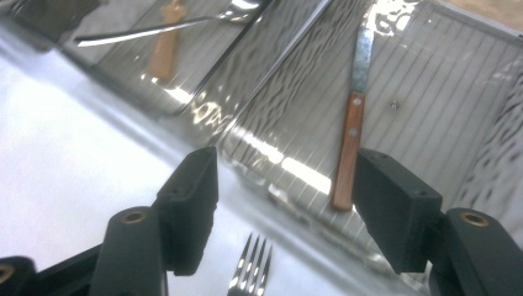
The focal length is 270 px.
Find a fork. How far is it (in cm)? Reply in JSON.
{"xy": [247, 284], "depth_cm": 19.4}
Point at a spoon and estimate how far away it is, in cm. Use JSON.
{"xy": [91, 40], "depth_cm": 24.3}
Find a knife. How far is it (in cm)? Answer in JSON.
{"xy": [353, 123], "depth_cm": 21.8}
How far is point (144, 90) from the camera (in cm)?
24.8
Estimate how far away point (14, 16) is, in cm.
23.4
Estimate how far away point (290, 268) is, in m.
0.196
